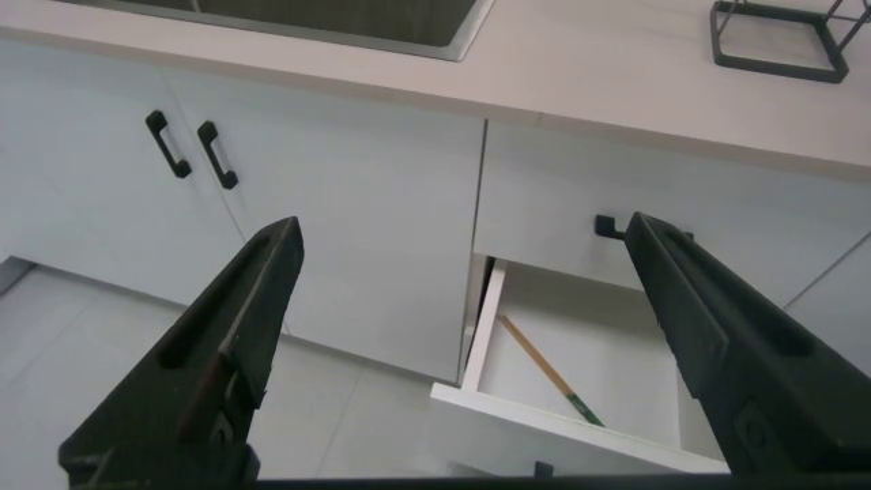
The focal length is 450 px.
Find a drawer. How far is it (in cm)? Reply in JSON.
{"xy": [779, 222], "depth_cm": 40.7}
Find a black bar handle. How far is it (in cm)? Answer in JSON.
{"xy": [606, 223], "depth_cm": 45.8}
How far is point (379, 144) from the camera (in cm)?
47.5
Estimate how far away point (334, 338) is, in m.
0.874
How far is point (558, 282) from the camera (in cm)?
74.3
